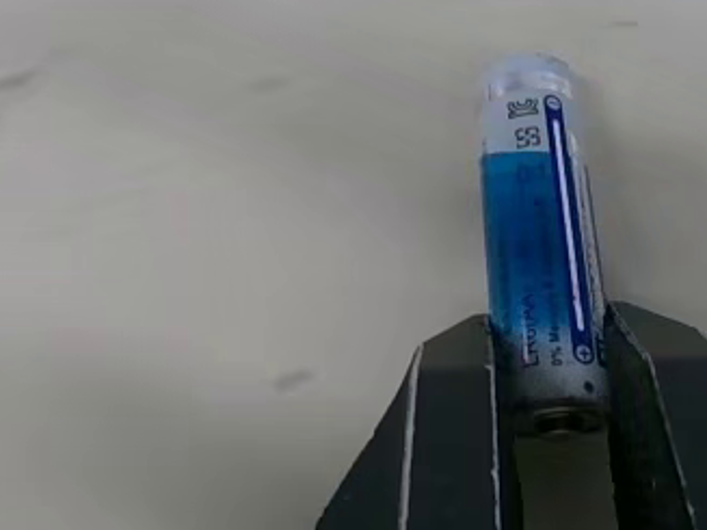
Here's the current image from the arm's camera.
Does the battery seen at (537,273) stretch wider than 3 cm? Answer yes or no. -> No
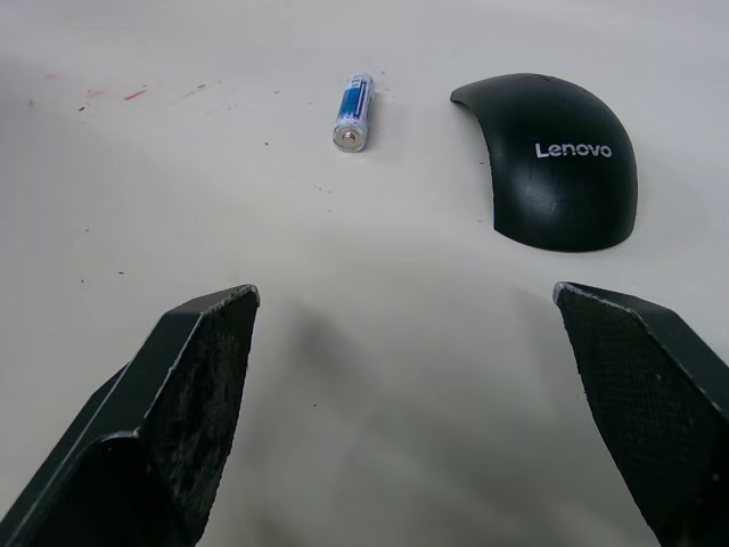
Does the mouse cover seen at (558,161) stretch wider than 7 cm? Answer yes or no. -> No
